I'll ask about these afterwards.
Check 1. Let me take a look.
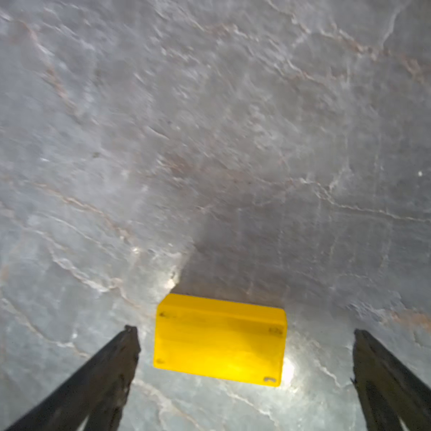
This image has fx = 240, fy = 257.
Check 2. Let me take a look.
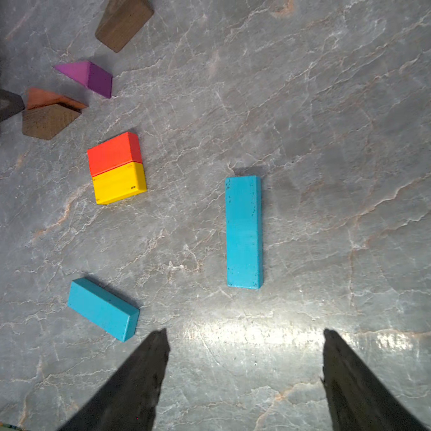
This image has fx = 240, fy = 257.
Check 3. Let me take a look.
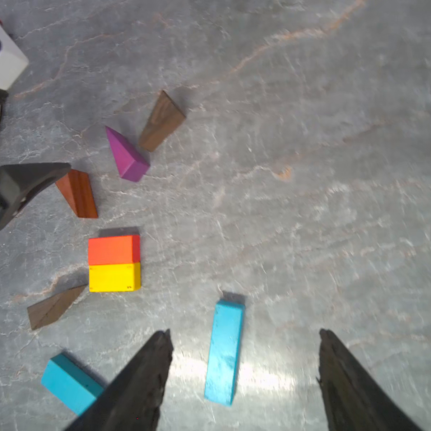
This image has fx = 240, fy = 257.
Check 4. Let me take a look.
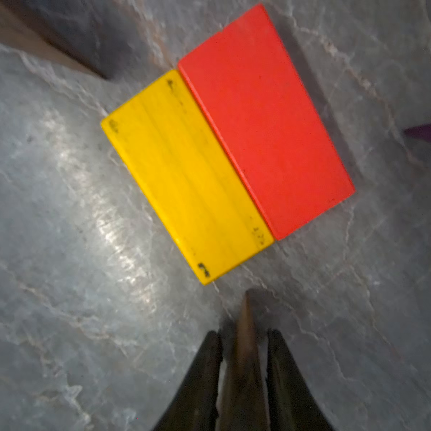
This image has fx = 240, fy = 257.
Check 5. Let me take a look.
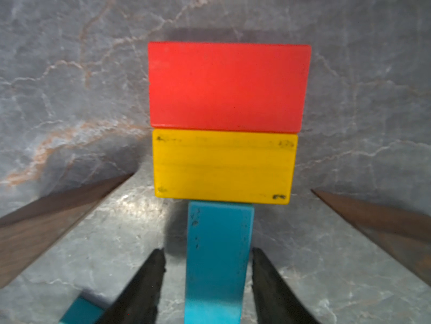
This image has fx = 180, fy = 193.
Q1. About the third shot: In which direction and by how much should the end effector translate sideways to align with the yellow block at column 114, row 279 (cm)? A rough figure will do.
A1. Looks like 14 cm left.

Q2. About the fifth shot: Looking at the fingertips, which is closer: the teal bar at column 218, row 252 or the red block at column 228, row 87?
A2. It would be the teal bar.

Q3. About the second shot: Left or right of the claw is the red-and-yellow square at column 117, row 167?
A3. Hmm, left.

